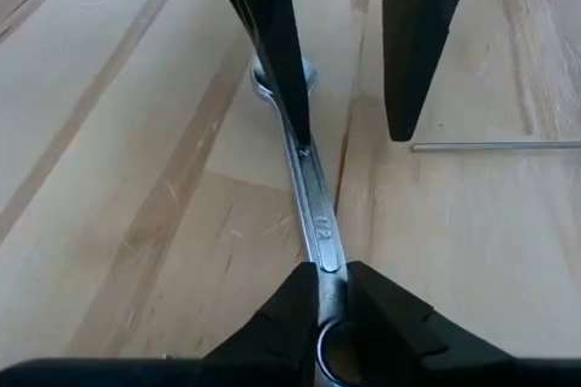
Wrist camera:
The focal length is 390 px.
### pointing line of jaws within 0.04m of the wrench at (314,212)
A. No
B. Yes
B

